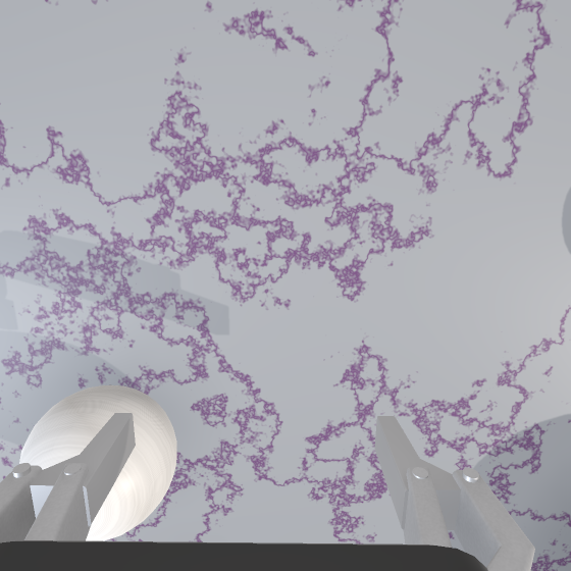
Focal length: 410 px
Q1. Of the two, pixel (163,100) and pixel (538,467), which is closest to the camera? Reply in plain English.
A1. That would be pixel (163,100).

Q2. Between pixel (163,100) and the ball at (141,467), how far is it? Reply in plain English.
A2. I get 15.8 cm.

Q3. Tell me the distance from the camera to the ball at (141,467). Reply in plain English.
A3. Looks like 17.0 cm.

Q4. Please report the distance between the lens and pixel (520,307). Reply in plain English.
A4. I'd estimate 20.5 cm.

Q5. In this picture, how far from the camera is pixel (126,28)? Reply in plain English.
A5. The depth is 17.6 cm.

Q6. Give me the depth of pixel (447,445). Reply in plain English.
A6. I'd say 22.5 cm.

